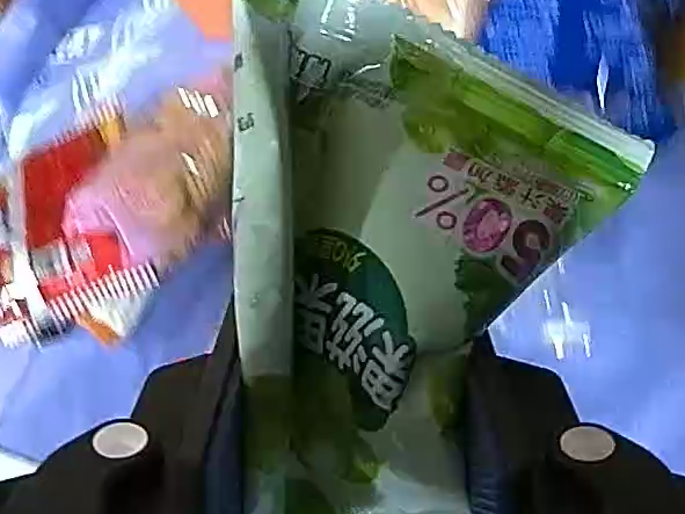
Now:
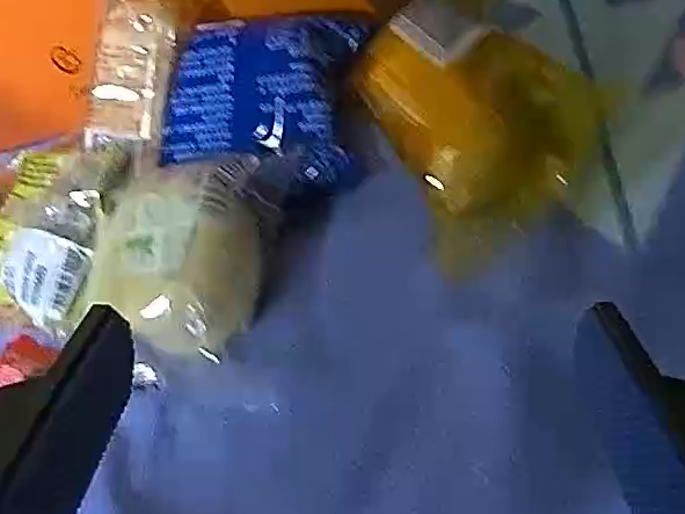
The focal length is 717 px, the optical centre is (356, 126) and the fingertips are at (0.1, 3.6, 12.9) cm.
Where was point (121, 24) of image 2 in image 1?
out of view
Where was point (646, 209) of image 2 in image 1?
out of view
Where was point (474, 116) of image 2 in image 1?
out of view
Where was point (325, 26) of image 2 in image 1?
out of view
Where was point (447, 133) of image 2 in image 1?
out of view
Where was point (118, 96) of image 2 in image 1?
[429, 16]
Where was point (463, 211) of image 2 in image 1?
out of view
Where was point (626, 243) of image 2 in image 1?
out of view
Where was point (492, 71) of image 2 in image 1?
out of view
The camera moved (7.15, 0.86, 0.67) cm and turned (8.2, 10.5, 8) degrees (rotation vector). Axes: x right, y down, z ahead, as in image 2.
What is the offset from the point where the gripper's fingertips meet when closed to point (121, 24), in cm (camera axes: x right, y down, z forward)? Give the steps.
In image 1: out of view, so can't triangulate
Depth by eye ≈ 28.9 cm
Right of the camera ≈ -9.9 cm
Down from the camera ≈ -4.3 cm
Offset = (right, down, depth) − fingertips = (-9.9, -4.3, 28.9) − (0.1, 3.6, 12.9) = (-10.0, -7.9, 16.0) cm
Would closing now pinch that exact spot? no
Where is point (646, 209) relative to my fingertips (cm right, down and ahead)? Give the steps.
In image 1: out of view, so can't triangulate
Depth by eye ≈ 19.2 cm
Right of the camera ≈ 8.3 cm
Down from the camera ≈ 2.4 cm
Offset = (right, down, depth) − fingertips = (8.3, 2.4, 19.2) − (0.1, 3.6, 12.9) = (8.2, -1.2, 6.3) cm
Would closing now pinch that exact spot? no
